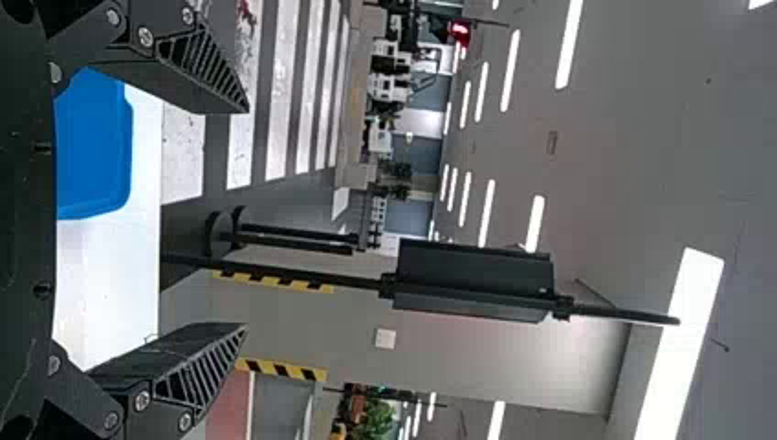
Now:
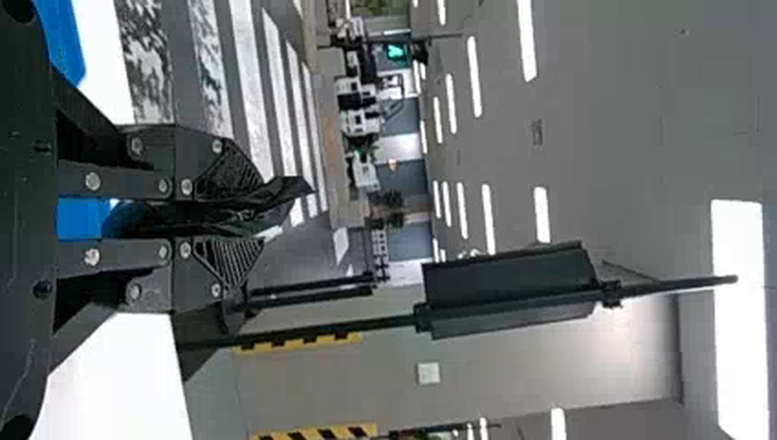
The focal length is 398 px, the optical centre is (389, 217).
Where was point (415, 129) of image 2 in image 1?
[441, 107]
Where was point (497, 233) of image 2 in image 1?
[490, 229]
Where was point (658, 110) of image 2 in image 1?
[665, 151]
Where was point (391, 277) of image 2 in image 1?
[380, 246]
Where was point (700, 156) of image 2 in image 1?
[688, 204]
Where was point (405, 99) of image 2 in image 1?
[439, 76]
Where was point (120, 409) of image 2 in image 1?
[108, 282]
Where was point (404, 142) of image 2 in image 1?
[427, 117]
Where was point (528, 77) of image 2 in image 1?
[559, 85]
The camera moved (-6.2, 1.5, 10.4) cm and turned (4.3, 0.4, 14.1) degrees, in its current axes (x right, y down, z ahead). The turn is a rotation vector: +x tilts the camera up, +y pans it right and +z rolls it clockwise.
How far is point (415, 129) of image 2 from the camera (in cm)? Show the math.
Same point in image 1: (441, 107)
Lens distortion: small
Without the rotation = (441, 107) rotated by (-4.3, -0.4, -14.1) degrees = (413, 130)
Shift in x = 413 - 415 = -2 px, too small to triangulate
Depth by eye ~ 1200.9 cm
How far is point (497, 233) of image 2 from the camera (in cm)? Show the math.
Same point in image 1: (490, 229)
Lens distortion: small
Without the rotation = (490, 229) rotated by (-4.3, -0.4, -14.1) degrees = (491, 234)
Shift in x = 491 - 497 = -6 px, too small to triangulate
Depth by eye ~ 593.7 cm
